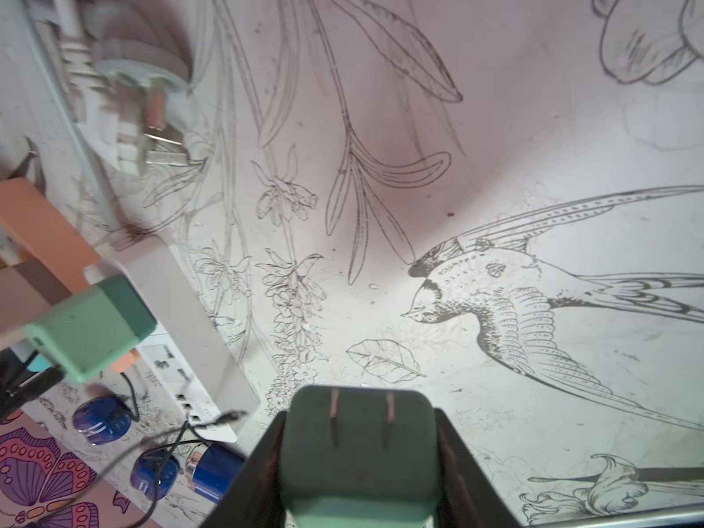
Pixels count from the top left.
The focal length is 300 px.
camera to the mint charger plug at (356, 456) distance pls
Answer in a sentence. Its depth is about 0.074 meters.
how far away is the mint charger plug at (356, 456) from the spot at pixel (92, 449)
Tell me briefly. Close to 0.705 meters.
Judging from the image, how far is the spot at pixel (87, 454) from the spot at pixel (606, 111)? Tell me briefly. Estimated: 0.838 meters.
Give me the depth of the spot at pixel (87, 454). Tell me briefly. About 0.570 meters from the camera.
